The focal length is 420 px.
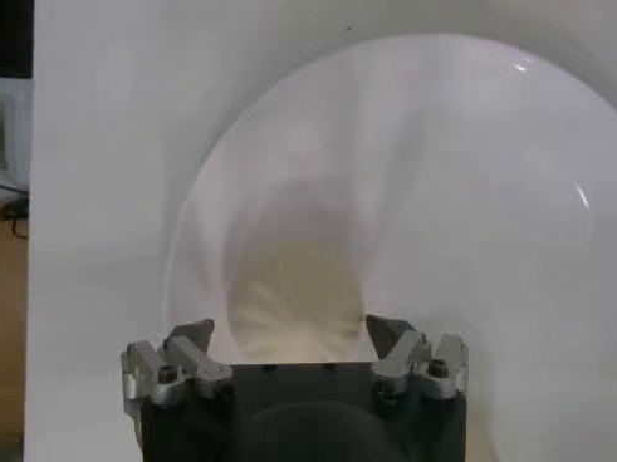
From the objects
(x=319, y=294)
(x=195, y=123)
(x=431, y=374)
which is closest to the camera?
(x=431, y=374)

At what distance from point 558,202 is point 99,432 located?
1.064 ft

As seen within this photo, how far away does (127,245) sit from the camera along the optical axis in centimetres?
25.2

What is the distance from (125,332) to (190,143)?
0.125m

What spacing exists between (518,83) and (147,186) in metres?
0.237

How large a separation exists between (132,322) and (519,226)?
25.4 centimetres

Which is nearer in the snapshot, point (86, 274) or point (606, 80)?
point (86, 274)

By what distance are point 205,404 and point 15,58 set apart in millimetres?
813

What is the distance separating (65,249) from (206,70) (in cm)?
14.4

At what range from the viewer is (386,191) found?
0.267 m

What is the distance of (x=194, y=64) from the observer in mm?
262

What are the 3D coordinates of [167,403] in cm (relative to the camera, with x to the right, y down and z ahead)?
(-5.0, 6.1, 14.1)

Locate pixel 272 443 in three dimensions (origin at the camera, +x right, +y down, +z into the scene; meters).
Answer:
(-0.011, 0.064, 0.122)

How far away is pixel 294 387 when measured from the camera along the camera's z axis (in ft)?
0.503

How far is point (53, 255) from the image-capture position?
0.810 feet

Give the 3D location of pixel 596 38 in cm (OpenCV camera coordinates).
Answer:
(19.3, -13.0, 29.3)

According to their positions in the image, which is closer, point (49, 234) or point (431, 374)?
point (431, 374)

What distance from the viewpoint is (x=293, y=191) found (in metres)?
0.257

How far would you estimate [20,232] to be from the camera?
89.7 cm

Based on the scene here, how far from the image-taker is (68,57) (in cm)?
25.3

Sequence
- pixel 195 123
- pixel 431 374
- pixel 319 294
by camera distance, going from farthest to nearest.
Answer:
pixel 195 123 > pixel 319 294 > pixel 431 374

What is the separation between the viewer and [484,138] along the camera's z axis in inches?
10.64

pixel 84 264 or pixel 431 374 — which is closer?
pixel 431 374
